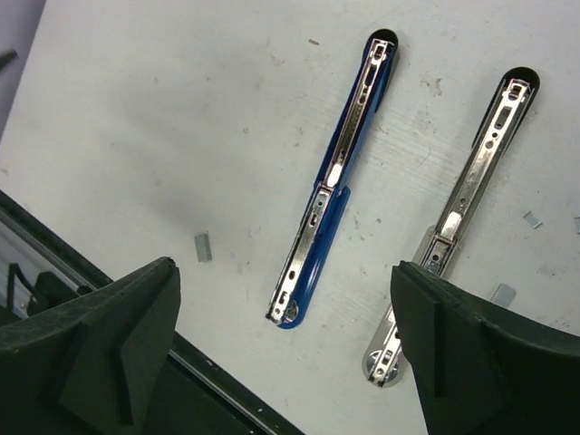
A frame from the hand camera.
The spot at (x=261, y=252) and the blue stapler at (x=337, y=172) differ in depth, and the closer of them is the blue stapler at (x=337, y=172).
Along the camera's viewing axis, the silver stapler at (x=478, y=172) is 31 cm out.
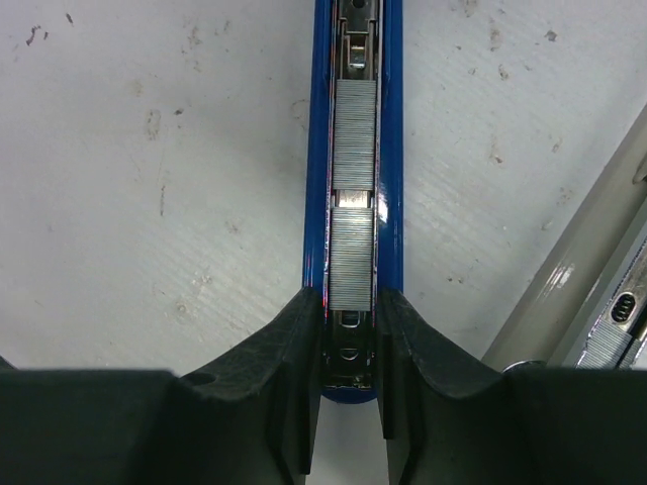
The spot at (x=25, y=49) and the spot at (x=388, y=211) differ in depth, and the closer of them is the spot at (x=388, y=211).
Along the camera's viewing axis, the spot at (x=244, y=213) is 17 cm out.
